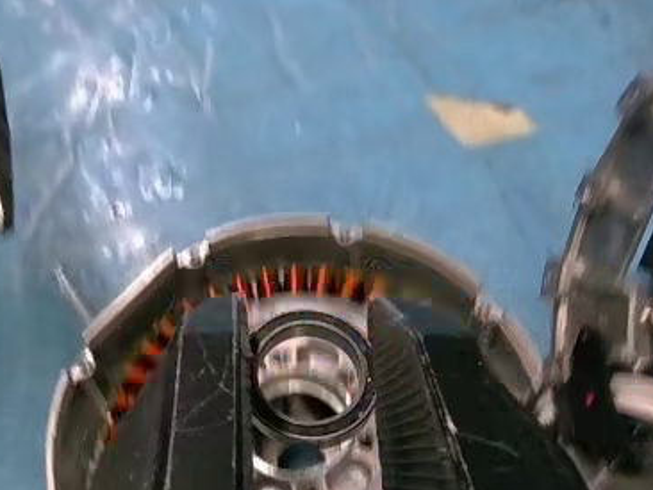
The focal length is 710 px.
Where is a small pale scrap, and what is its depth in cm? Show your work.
Location: (479, 123)
Edges: (439, 118), (531, 133)
Apparent size = √((531 - 439)² + (133 - 118)²) = 93 px
Actual size ≈ 2.7 cm
Depth = focal length × actual size / apparent size = 710 × 2.7 / 93 = 20.6 cm
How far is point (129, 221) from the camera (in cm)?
20.9
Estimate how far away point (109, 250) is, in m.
0.203
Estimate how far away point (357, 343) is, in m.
0.124
